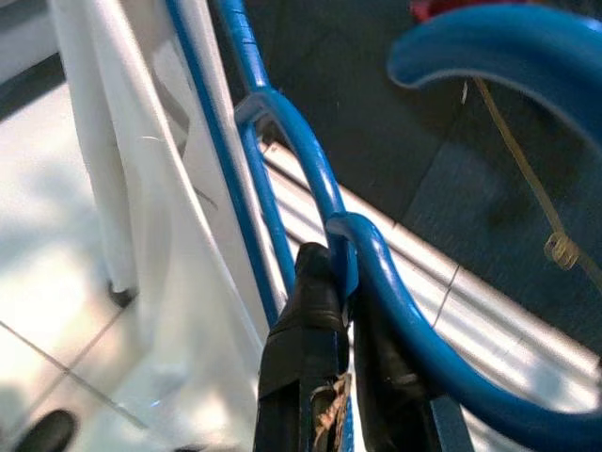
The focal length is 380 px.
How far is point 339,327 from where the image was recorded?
0.067 metres

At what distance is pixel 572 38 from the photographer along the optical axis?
0.074 meters

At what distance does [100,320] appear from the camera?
2.289ft

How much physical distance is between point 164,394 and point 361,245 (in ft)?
2.284

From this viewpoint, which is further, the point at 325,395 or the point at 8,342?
the point at 8,342

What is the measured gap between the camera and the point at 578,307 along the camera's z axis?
94.3cm

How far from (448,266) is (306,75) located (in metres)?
0.584

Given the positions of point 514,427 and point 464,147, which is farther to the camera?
point 464,147

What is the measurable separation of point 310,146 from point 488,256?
942mm

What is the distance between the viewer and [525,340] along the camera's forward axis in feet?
2.914

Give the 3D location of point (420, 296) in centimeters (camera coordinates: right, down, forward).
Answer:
(26.4, 16.4, 84.6)

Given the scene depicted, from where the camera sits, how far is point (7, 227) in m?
0.714

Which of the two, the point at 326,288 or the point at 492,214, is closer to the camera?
the point at 326,288

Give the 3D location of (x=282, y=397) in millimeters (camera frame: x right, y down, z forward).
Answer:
(-3, 28, 60)

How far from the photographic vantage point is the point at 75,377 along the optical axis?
65.5cm

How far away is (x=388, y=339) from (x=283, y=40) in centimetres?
105.0

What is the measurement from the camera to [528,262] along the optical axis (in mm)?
947

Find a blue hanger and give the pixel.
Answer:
(324, 201)

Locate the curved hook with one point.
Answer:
[489,48]
